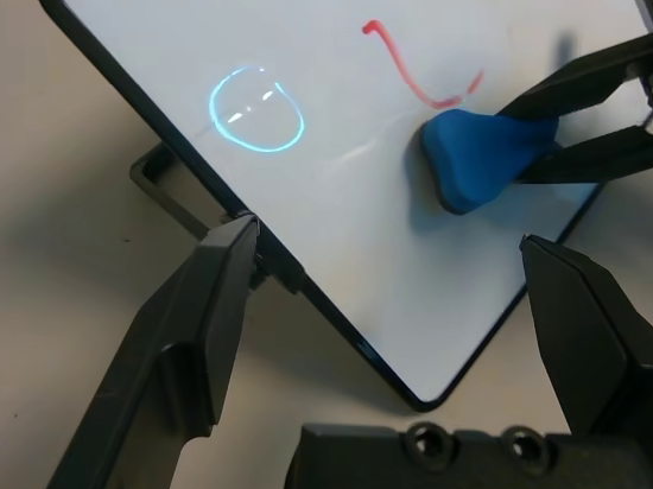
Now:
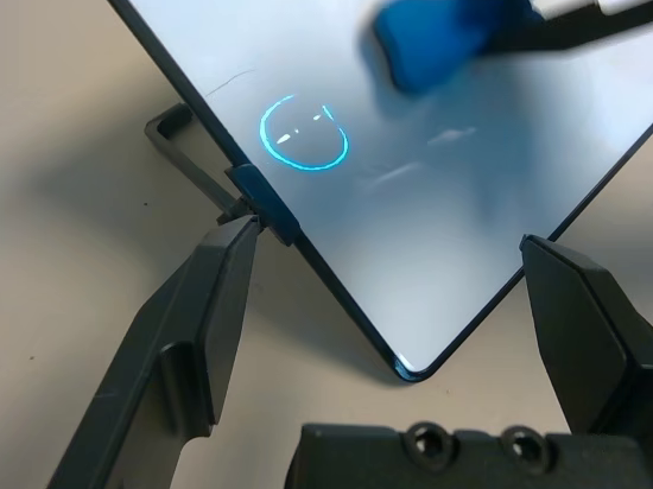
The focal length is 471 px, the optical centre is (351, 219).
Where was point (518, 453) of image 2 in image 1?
on the gripper
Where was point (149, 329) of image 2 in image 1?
on the gripper
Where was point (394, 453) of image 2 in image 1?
on the gripper
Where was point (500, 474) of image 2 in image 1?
on the gripper
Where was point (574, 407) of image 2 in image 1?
on the gripper
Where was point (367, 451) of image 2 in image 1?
on the gripper
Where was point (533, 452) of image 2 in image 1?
on the gripper
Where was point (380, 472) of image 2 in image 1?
on the gripper
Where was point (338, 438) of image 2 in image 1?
on the gripper
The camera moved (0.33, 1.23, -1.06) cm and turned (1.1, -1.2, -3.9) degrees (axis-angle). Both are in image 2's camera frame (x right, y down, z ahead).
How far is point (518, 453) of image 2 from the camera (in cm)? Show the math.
In image 1: it moves with the camera, so can't triangulate
Depth by eye ≈ 6.0 cm
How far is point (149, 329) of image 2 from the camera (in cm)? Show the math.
In image 1: it moves with the camera, so can't triangulate
Depth by eye ≈ 7.8 cm
